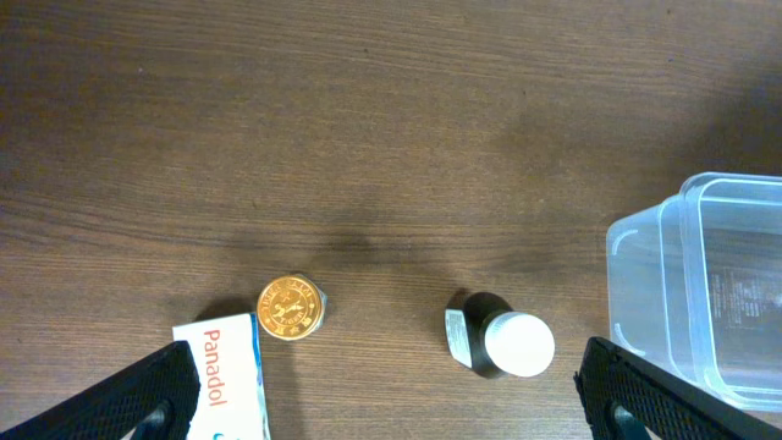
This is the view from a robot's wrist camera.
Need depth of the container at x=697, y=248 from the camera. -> About 224 millimeters.
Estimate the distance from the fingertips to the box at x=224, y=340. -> 201 millimeters from the fingertips.
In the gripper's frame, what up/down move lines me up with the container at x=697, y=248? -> Move the gripper 41 millimeters down.
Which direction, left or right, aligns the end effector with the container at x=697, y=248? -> Hmm, right.
